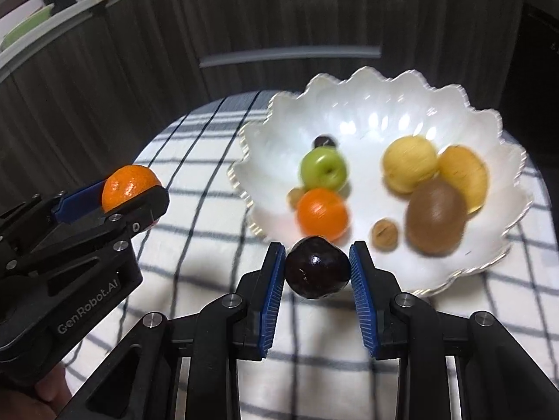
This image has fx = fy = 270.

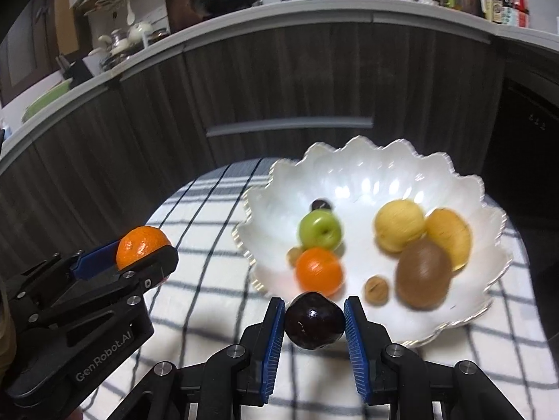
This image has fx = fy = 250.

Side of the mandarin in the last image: left.
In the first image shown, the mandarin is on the left.
